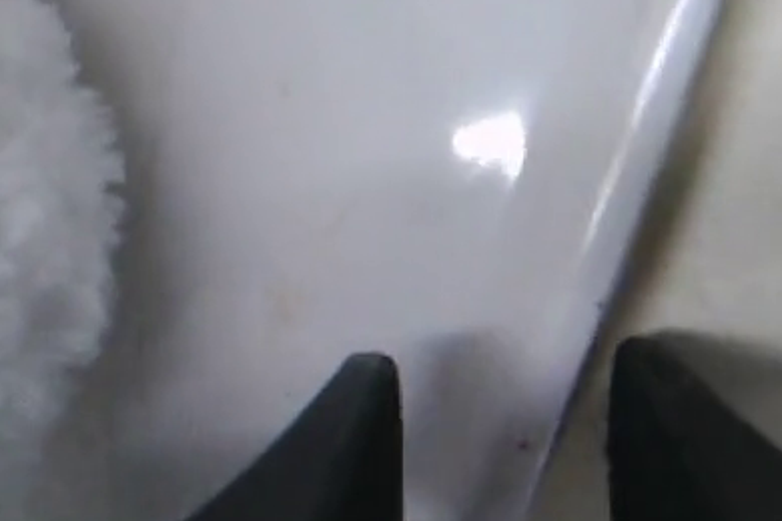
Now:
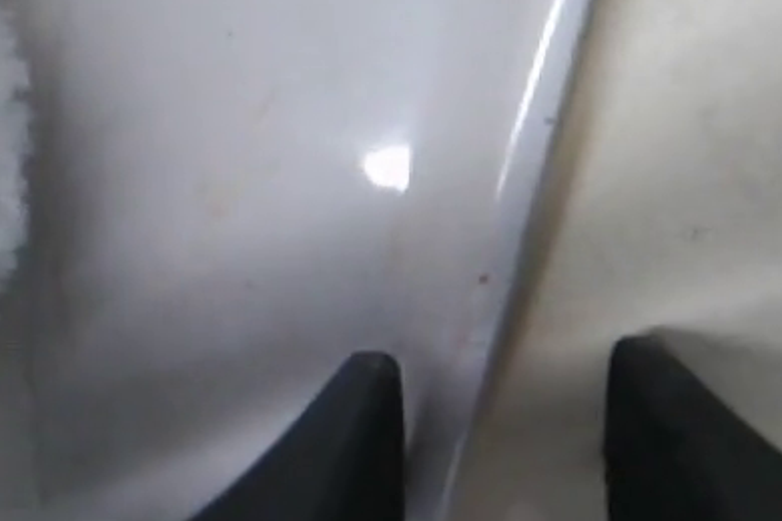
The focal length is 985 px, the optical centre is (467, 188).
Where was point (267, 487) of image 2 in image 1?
on the gripper
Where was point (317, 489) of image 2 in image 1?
on the gripper
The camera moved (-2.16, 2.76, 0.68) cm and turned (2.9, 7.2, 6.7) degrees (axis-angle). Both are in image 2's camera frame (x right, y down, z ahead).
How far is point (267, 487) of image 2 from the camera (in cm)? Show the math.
Same point in image 1: it moves with the camera, so can't triangulate
Depth by eye ≈ 8.4 cm
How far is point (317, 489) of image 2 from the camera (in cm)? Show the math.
Same point in image 1: it moves with the camera, so can't triangulate
Depth by eye ≈ 8.3 cm
